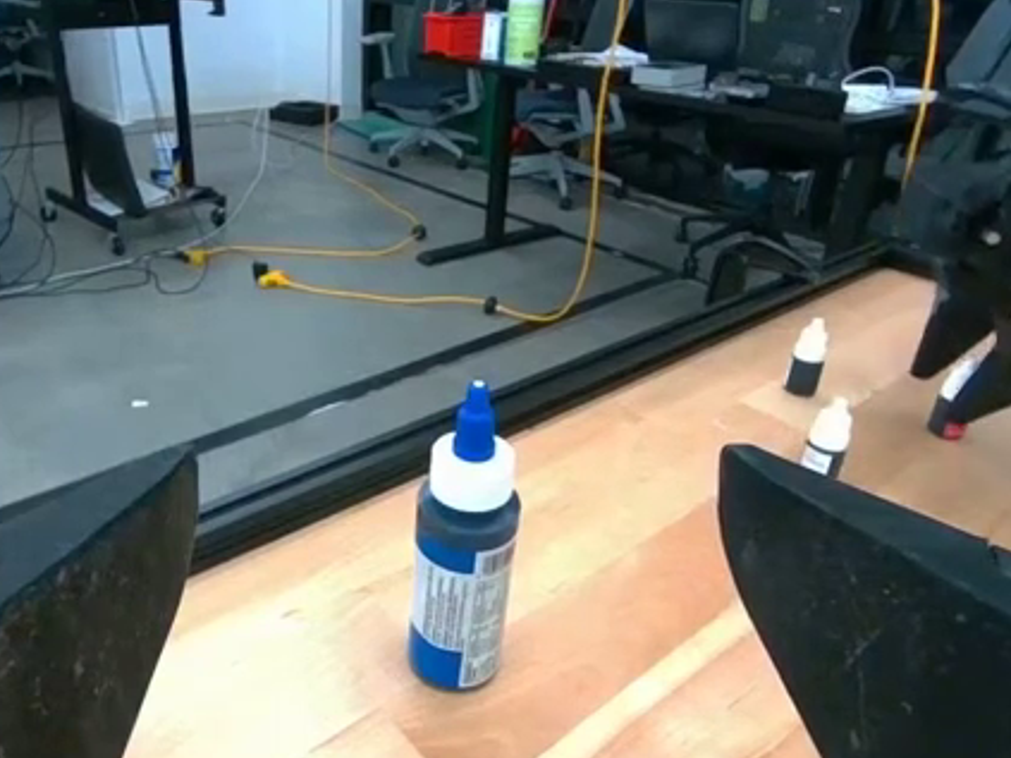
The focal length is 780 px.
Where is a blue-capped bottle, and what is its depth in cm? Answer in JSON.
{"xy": [467, 500], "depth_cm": 24.4}
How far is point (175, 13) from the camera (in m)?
2.752
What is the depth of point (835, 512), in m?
0.082
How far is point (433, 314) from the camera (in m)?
2.522
